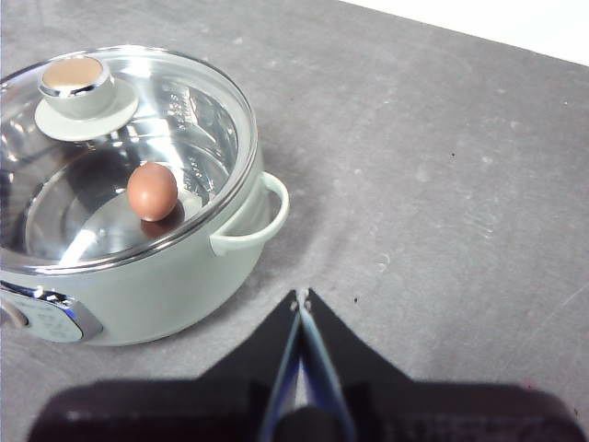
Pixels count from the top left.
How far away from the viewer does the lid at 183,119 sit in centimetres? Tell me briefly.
Around 40.5 centimeters.
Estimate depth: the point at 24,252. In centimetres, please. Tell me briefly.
Estimated at 35.6 centimeters.
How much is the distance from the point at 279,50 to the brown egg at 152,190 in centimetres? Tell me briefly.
It's about 37.8 centimeters.
